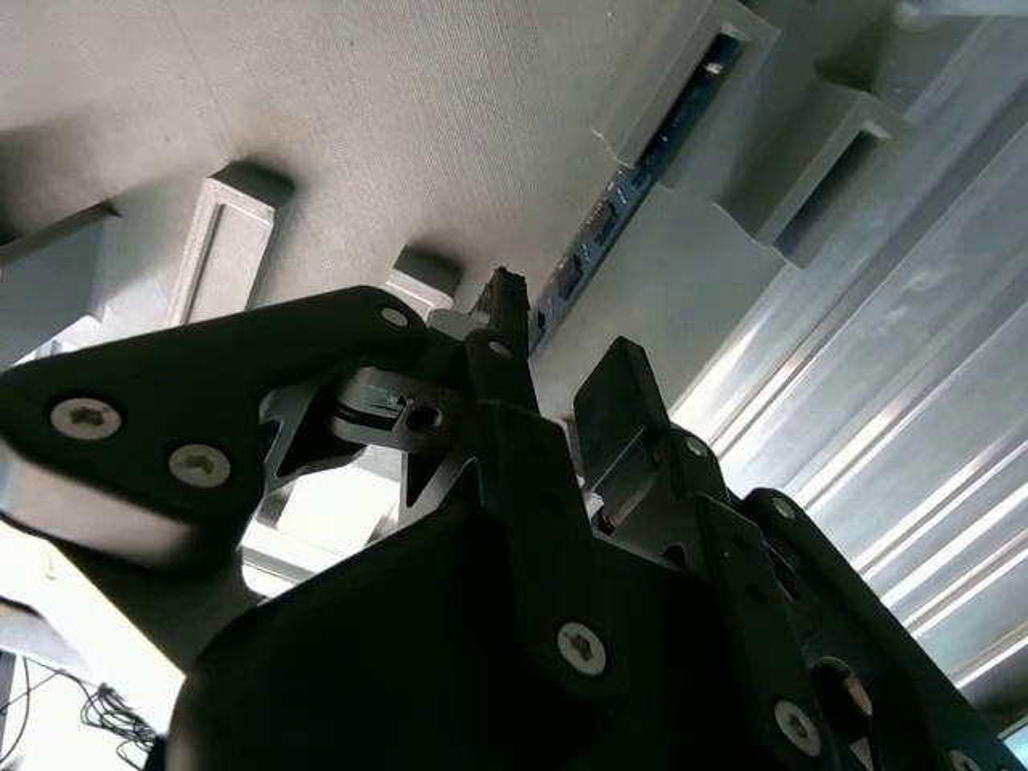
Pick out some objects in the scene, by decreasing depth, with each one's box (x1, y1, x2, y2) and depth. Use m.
1. small gray block: [386, 247, 461, 318], 0.160 m
2. small gray block: [167, 164, 294, 326], 0.150 m
3. blue circuit board: [530, 34, 742, 352], 0.140 m
4. small gray block: [718, 80, 908, 267], 0.132 m
5. small gray block: [593, 0, 777, 165], 0.124 m

